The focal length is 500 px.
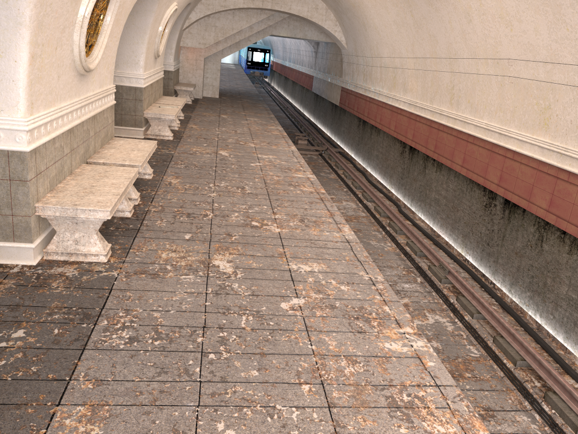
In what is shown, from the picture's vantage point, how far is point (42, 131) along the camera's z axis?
13.9 feet

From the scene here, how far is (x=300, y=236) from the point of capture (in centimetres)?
560

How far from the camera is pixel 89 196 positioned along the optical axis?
453cm

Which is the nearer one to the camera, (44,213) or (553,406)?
(44,213)

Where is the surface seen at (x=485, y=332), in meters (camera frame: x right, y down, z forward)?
(2.39, 1.40, 6.09)

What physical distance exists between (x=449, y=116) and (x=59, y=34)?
6751 millimetres

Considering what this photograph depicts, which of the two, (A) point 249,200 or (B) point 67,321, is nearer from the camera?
(B) point 67,321

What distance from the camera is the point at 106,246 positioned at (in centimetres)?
452

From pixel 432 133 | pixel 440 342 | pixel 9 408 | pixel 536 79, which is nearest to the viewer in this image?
pixel 9 408

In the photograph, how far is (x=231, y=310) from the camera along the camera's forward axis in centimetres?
388

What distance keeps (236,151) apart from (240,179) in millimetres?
2163

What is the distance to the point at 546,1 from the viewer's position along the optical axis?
5723 mm

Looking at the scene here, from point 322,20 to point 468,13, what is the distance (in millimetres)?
8904

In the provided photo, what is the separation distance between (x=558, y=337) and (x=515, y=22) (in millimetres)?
4017

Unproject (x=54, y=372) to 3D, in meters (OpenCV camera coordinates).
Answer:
(-1.39, 0.92, 2.96)

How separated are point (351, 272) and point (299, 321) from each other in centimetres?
115

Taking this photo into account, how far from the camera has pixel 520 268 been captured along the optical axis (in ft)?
22.6

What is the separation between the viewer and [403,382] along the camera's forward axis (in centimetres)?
325

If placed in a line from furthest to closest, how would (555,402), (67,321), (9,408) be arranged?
(555,402) → (67,321) → (9,408)

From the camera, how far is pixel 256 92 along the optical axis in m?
22.3

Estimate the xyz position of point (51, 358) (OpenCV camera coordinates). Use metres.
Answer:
(-1.46, 0.87, 3.08)

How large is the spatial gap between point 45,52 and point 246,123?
930cm

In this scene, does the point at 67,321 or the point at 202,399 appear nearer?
the point at 202,399
